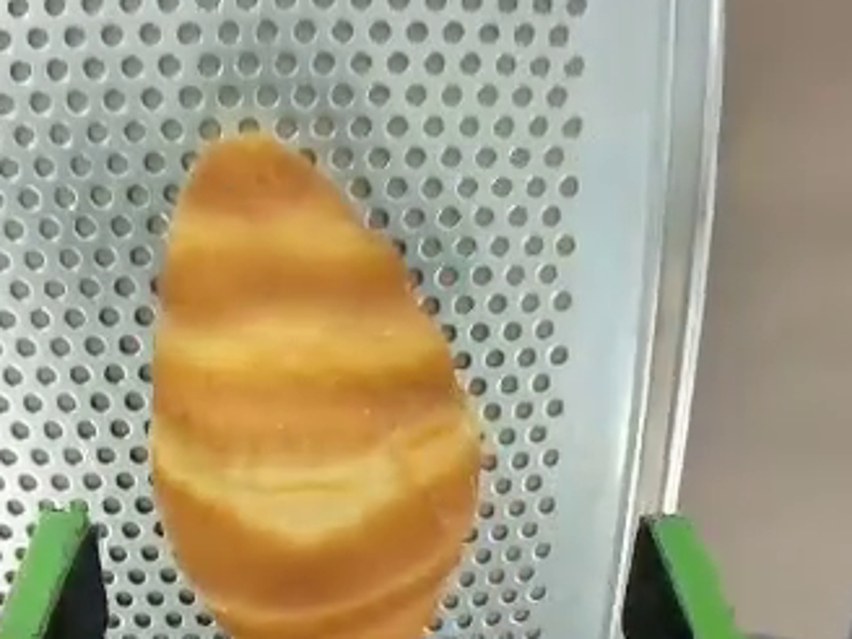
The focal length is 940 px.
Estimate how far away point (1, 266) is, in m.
0.20
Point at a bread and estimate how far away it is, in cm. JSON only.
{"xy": [313, 437], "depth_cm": 17.1}
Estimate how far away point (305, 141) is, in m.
0.20
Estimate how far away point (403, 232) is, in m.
0.21
